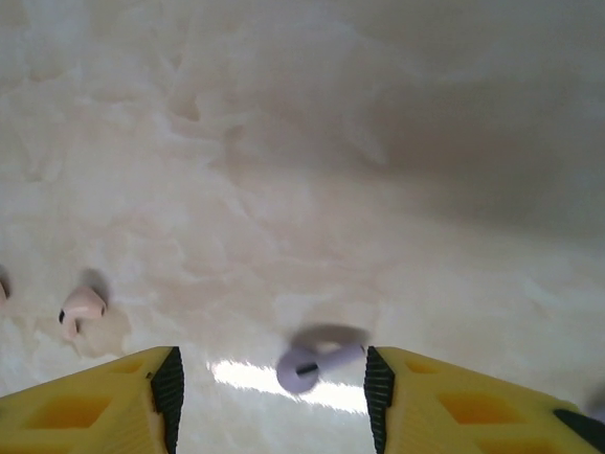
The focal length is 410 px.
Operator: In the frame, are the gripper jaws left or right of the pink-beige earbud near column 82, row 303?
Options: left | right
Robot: right
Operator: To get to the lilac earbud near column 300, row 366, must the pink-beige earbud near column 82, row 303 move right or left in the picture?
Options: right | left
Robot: right
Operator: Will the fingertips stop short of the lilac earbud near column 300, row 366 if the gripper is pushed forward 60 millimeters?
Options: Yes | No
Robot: No
